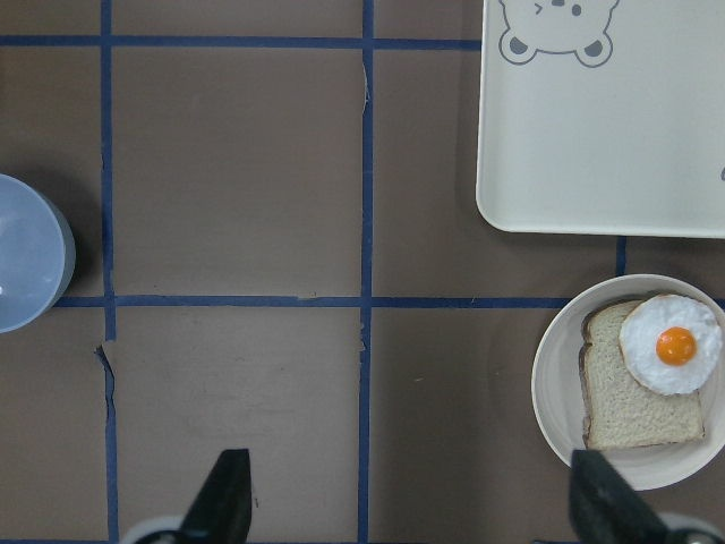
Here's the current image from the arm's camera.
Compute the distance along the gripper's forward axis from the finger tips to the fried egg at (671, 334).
Close to 31.0 centimeters.
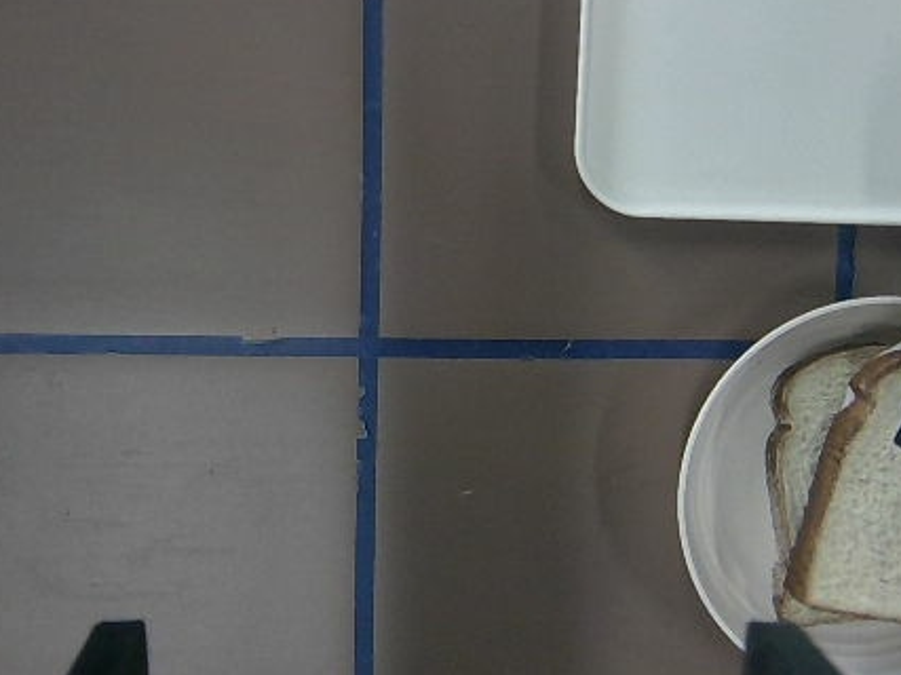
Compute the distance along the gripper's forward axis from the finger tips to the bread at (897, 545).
Close to 30.0 centimeters.
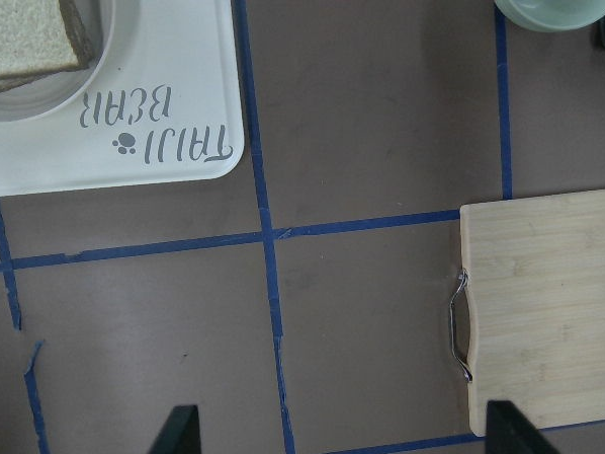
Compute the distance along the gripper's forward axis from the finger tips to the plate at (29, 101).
Close to 27.1 centimeters.
